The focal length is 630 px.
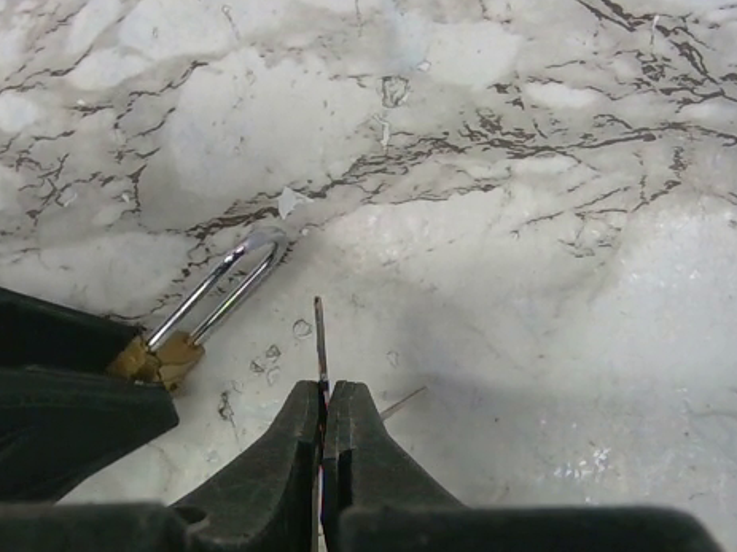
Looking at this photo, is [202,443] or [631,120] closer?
[631,120]

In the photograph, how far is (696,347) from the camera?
0.16 metres

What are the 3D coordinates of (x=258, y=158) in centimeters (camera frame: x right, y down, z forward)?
(-3.3, -3.5, 18.8)

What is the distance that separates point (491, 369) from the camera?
170 millimetres

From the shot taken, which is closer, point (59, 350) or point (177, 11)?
point (59, 350)

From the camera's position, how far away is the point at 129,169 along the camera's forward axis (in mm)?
200

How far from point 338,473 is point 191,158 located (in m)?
0.13

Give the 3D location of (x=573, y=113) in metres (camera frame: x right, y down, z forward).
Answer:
(0.053, -0.042, 0.165)

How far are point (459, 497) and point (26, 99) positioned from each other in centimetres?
18.9

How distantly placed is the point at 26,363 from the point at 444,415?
117 millimetres

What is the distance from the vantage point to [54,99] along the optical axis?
0.680 ft

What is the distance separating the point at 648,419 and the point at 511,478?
1.53 inches

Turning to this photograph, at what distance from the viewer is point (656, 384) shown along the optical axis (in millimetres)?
159

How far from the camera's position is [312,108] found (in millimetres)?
184

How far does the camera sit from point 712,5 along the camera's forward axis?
0.16 meters

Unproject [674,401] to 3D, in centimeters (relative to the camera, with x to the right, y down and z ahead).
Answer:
(7.8, 3.2, 15.8)

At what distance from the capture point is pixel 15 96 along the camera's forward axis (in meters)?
0.21

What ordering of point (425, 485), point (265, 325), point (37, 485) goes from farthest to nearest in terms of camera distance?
point (265, 325) → point (37, 485) → point (425, 485)

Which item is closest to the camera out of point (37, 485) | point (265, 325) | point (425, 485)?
point (425, 485)

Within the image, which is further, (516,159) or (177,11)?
(177,11)

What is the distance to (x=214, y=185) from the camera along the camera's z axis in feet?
0.63

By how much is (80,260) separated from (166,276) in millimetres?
33

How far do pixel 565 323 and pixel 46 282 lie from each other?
166mm
